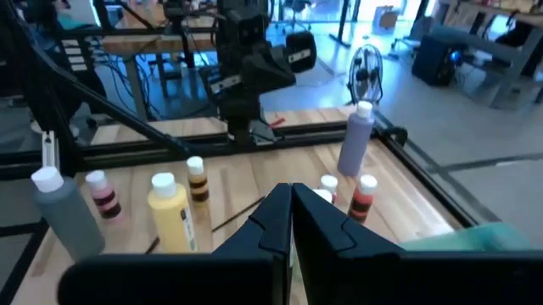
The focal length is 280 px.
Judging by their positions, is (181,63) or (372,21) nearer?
(181,63)

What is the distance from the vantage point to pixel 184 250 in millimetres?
403

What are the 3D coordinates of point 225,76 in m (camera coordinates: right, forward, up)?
(-0.065, 0.399, 0.105)

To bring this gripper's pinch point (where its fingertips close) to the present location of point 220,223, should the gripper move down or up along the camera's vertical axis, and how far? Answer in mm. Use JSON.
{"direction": "down", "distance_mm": 114}

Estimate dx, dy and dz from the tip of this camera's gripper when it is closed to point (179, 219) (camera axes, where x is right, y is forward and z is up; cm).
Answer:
(-13.0, 25.5, -7.4)

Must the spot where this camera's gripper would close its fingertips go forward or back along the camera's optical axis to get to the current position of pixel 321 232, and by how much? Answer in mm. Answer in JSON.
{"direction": "back", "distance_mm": 40}

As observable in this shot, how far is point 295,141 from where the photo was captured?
68.0 centimetres

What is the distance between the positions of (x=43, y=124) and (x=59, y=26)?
121.4 cm

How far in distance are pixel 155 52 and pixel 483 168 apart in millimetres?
2321

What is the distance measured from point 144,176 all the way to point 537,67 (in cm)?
366.7

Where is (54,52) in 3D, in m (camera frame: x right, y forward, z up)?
(-1.086, 1.375, 0.487)

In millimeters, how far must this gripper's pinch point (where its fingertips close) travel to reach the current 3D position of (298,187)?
10

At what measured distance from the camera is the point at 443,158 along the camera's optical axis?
6.849 ft

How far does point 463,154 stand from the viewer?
2.12 metres

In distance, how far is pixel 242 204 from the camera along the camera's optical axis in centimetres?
52.9

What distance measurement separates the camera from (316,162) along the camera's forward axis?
64.1 cm

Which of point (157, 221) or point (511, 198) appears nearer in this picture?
point (157, 221)

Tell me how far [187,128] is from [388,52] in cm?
402.2

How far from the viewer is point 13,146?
1872 millimetres

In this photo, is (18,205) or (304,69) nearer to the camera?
(304,69)

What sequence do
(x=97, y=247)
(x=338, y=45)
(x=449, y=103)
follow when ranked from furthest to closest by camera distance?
1. (x=338, y=45)
2. (x=449, y=103)
3. (x=97, y=247)

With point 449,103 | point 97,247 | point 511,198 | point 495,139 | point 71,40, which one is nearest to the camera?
point 97,247

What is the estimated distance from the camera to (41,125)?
505mm

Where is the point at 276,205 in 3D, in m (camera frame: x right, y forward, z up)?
(0.002, 0.083, -0.017)

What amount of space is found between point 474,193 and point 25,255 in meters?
2.21

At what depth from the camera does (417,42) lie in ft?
12.55

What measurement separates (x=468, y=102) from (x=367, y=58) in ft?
4.18
